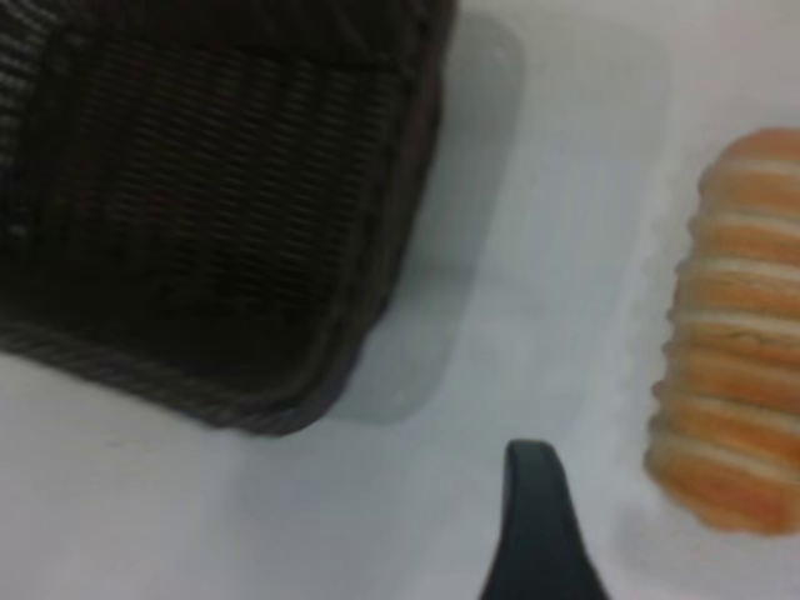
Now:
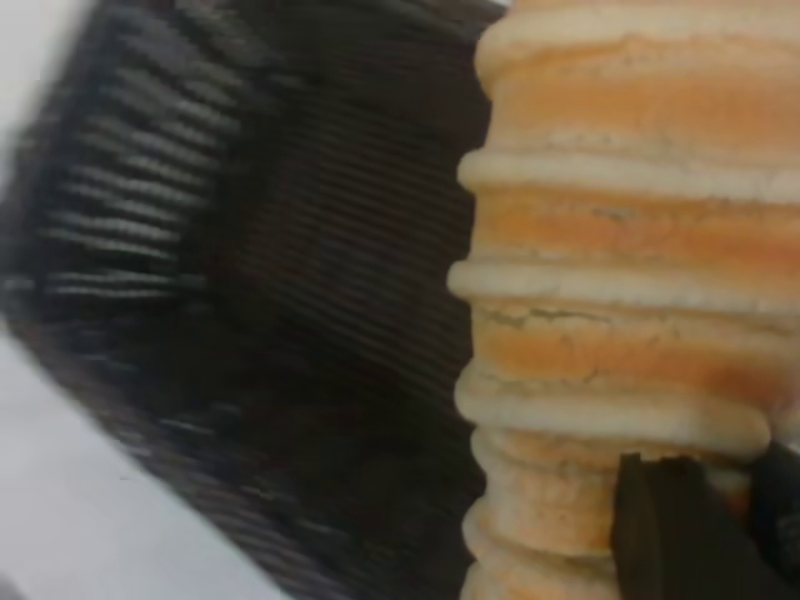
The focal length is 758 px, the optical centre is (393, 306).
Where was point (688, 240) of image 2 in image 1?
out of view
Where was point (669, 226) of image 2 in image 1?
out of view
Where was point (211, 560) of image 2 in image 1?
[93, 460]
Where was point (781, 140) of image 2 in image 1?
out of view
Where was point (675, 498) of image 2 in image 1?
on the gripper
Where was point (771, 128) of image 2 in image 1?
out of view
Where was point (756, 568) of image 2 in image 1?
on the gripper
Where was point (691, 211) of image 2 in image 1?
out of view
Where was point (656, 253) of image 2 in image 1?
out of view
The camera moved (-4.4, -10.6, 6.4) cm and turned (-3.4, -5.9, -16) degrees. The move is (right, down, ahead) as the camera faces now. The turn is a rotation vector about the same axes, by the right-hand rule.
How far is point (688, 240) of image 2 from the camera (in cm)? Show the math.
In image 1: out of view, so can't triangulate
Depth ≈ 11.6 cm
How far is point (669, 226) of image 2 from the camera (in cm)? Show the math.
In image 1: out of view, so can't triangulate
Depth ≈ 11.6 cm
